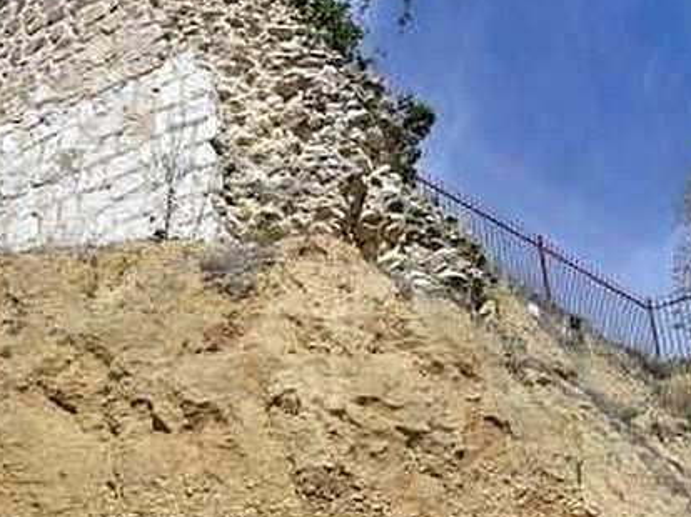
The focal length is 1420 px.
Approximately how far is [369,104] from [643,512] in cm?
359

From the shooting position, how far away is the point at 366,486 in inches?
284

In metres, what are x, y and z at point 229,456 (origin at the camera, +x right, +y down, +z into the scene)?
(-0.59, 1.01, 7.28)

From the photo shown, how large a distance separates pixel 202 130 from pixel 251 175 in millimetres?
495

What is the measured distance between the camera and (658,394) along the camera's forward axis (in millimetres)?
15492

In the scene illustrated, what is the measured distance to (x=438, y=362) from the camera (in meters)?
7.92

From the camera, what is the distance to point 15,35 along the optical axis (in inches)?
450

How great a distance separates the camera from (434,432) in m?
7.53

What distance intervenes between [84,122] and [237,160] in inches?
58.6

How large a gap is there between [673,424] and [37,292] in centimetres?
689

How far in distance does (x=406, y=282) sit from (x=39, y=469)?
254 cm

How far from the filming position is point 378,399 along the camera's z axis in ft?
24.9

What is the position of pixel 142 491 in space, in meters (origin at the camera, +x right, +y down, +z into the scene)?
(-1.03, 1.18, 7.23)

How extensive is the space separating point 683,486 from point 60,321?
5192mm

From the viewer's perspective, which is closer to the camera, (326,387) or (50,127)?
(326,387)

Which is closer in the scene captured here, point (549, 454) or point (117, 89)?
point (549, 454)

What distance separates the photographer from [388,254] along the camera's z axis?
9.38m

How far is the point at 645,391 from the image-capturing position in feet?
49.3

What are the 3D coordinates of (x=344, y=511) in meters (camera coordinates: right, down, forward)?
(0.00, 1.27, 7.11)

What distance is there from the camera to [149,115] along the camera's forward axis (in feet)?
32.5
